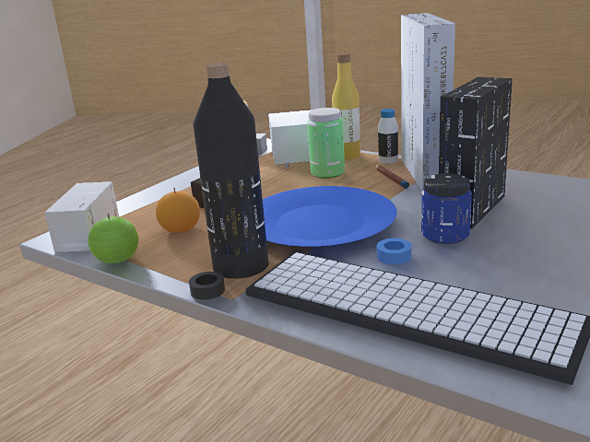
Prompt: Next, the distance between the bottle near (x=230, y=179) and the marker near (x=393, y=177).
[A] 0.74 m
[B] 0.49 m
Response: B

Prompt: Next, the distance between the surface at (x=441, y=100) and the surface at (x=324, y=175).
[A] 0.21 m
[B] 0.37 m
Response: B

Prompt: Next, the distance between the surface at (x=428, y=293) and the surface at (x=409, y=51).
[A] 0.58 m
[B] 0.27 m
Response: A

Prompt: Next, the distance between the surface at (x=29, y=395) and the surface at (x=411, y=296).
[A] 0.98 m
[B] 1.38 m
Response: B

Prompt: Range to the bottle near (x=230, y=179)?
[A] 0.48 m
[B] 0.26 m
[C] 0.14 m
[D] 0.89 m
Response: D

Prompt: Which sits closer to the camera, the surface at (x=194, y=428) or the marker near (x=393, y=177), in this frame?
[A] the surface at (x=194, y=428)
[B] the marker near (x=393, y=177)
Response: B

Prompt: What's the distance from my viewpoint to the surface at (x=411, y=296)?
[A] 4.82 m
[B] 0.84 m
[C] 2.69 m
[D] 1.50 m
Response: B

